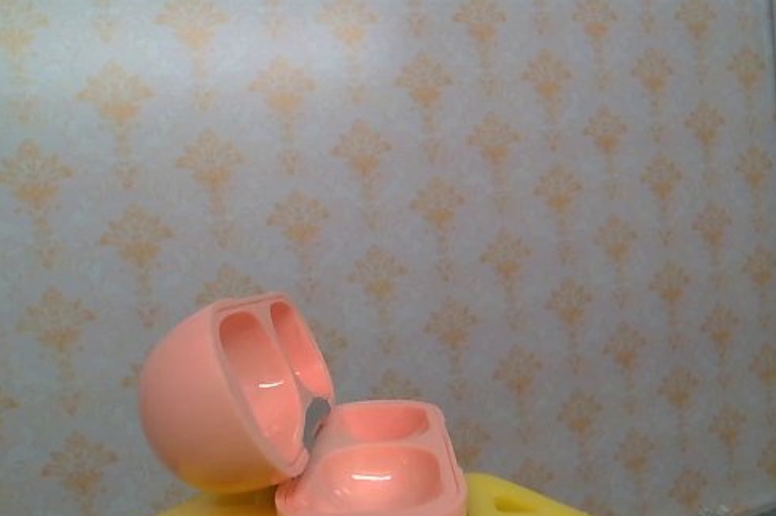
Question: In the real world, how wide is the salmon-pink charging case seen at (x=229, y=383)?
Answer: around 2.3 centimetres

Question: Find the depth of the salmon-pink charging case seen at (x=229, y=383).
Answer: around 7.1 centimetres

